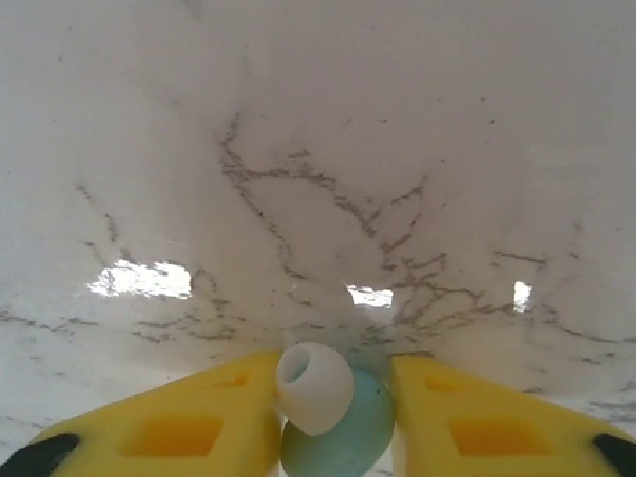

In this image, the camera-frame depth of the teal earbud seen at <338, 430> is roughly 82 mm.
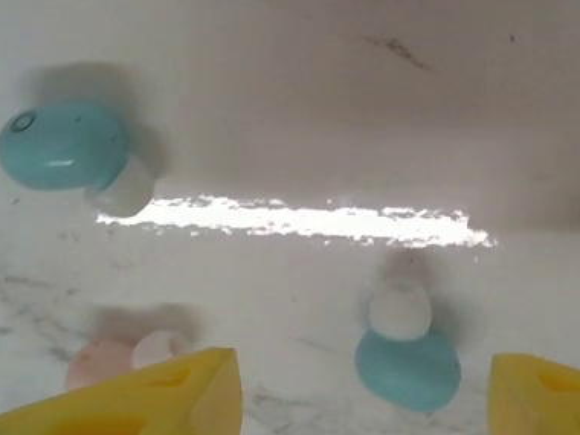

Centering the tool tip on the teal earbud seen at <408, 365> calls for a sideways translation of 7 mm to the right.
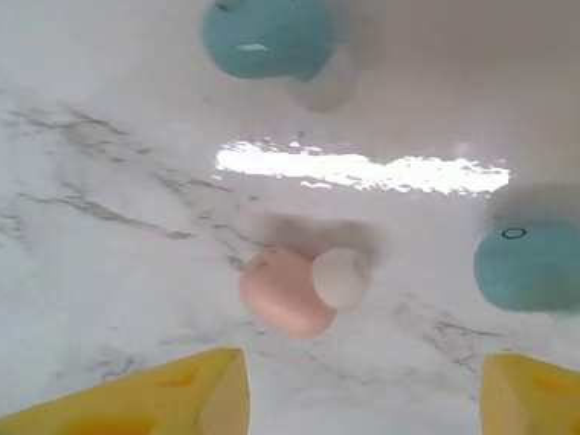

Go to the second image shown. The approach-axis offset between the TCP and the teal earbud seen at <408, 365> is 15 mm.
